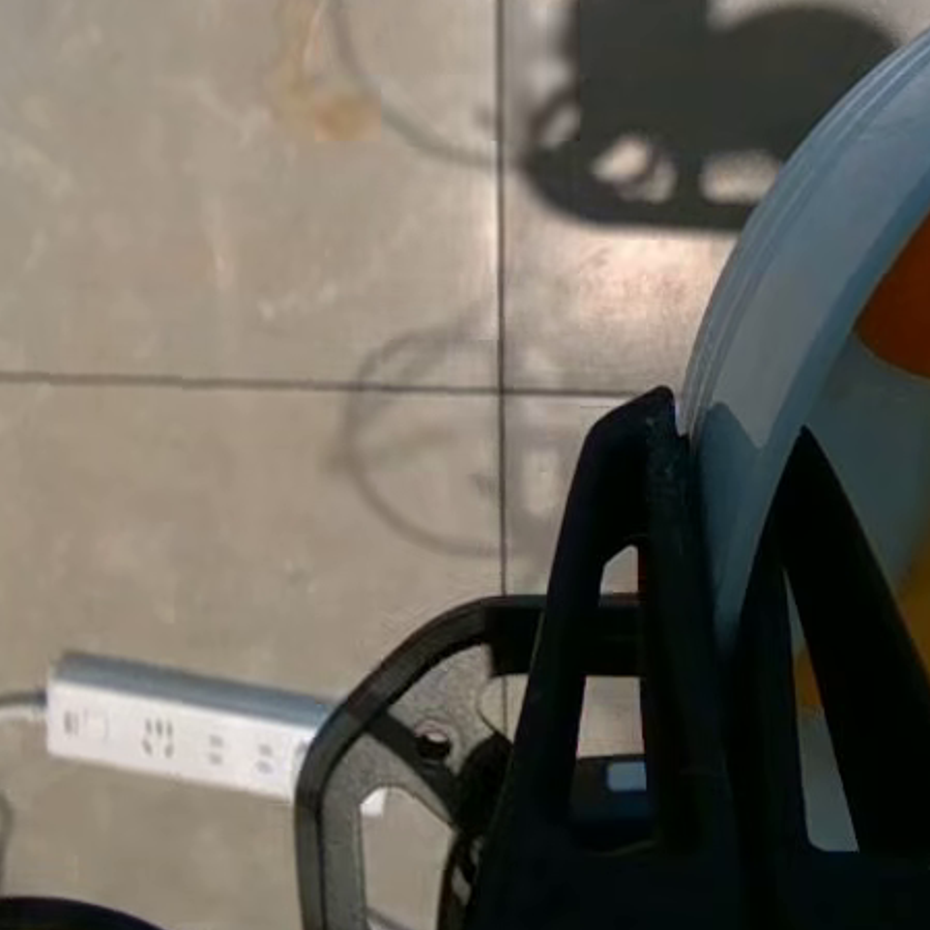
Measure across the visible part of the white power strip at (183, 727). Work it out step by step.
Physical size ~ 6.5 cm
Opposite edges: (174, 779), (194, 673)
Apparent size = sqrt((194 - 174)**2 + (779 - 673)**2) = 108 px
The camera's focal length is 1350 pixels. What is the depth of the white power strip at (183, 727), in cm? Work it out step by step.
Depth = focal length * physical size / apparent size = 1350 * 6.5 / 108 = 81.2 cm
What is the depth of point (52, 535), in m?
0.797
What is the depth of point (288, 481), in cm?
77.4
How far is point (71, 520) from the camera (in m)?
0.793
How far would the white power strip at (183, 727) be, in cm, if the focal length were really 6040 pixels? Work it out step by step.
Depth = focal length * physical size / apparent size = 6040 * 6.5 / 108 = 363.5 cm
